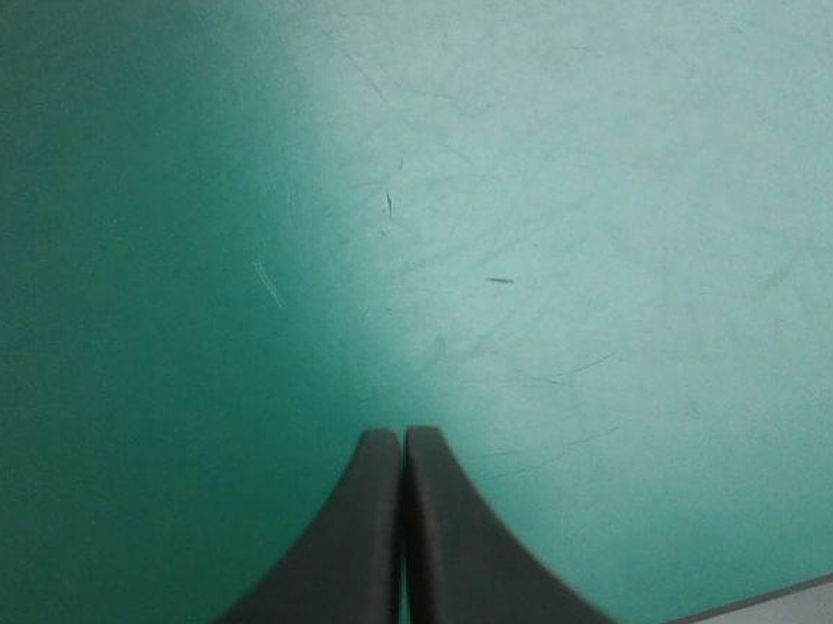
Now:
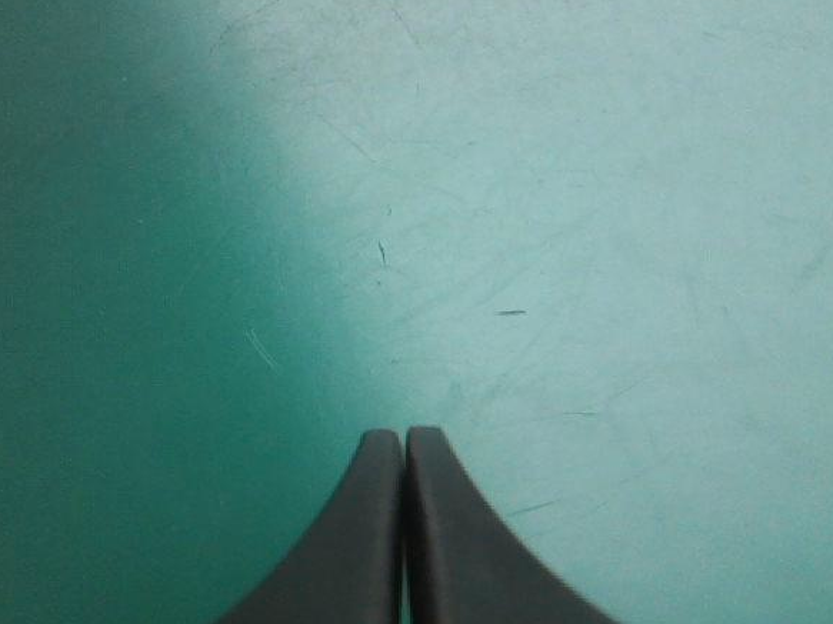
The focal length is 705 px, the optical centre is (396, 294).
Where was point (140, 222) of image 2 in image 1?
[156, 135]
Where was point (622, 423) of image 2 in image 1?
[580, 394]
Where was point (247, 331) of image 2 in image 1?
[254, 262]
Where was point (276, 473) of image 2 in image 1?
[269, 396]
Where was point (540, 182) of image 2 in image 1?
[548, 156]
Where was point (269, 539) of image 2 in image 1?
[257, 453]
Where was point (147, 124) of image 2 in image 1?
[169, 30]
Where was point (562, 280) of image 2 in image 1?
[551, 256]
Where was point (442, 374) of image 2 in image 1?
[429, 328]
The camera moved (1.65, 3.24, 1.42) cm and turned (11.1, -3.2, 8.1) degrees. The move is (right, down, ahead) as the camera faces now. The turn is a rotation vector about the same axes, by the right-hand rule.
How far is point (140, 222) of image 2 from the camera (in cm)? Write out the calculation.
In image 1: (156, 135)
Lens distortion: small
Corrected for the turn = (156, 135) rotated by (-11.1, 3.2, -8.1) degrees = (194, 306)
Parallax in y = 306 − 222 = 84 px
Pixels from centre = 306 − 294 = 12 px
Depth = (focal length × move down − pixels from centre × move ahead) / parallax = (705 × 3.24 − 12 × 1.42) / 84 = (2284.2 − 17.04) / 84 = 2267.16 / 84 = 27.0 cm
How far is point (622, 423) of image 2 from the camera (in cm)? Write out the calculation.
In image 1: (580, 394)
Lens distortion: small
Corrected for the turn = (580, 394) rotated by (-11.1, 3.2, -8.1) degrees = (655, 510)
Parallax in y = 510 − 423 = 87 px
Pixels from centre = 510 − 294 = 216 px
Depth = (focal length × move down − pixels from centre × move ahead) / parallax = (705 × 3.24 − 216 × 1.42) / 87 = (2284.2 − 306.72) / 87 = 1977.48 / 87 = 22.7 cm
